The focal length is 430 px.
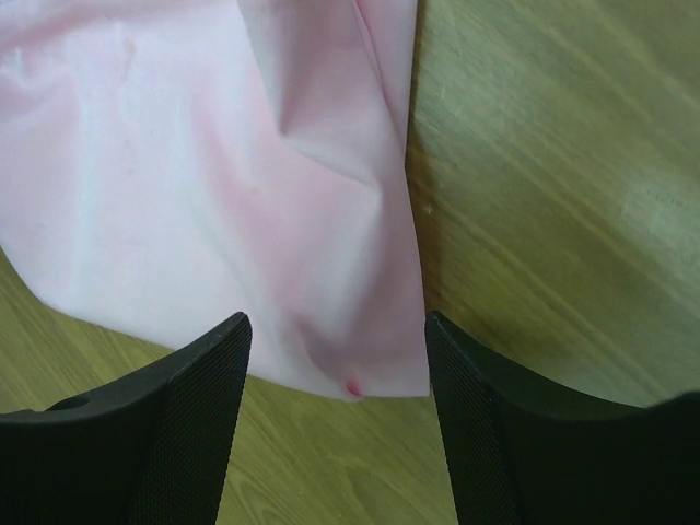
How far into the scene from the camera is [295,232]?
17.2 centimetres

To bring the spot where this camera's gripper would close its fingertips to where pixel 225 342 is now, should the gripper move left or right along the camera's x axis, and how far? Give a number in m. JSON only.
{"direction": "left", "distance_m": 0.030}

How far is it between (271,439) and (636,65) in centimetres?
22.5

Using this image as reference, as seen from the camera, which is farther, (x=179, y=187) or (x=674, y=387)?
(x=179, y=187)

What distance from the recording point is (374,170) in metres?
0.153

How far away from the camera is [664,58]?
129 millimetres

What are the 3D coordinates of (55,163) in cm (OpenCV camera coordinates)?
(-16.5, -5.6, 23.5)

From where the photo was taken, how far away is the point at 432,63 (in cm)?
15.9

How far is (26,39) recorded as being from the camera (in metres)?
0.223

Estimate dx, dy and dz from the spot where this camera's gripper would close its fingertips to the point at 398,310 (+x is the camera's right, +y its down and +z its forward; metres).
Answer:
(0.024, -0.002, 0.019)

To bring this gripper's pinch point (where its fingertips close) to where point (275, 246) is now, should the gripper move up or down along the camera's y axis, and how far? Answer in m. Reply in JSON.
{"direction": "up", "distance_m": 0.027}

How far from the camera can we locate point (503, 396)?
0.254 ft

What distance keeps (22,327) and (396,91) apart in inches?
13.05

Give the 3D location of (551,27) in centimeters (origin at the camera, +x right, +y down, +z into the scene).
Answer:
(6.6, -7.8, 14.0)

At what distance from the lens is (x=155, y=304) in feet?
0.724

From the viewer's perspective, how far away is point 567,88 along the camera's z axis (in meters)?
0.141

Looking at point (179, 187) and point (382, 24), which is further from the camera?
point (179, 187)

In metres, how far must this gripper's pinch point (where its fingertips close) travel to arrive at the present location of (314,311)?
0.023

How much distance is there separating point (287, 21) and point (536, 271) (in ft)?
0.404

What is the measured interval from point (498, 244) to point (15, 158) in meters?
0.264

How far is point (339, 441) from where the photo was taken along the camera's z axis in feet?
0.684

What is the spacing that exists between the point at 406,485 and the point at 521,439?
0.150 metres

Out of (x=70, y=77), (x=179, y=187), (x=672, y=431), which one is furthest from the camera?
(x=70, y=77)

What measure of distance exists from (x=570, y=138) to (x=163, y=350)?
0.772ft

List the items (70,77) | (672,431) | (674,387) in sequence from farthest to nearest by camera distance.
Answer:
(70,77)
(674,387)
(672,431)

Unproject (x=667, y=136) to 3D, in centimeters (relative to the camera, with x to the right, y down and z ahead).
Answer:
(9.8, -4.0, 13.2)
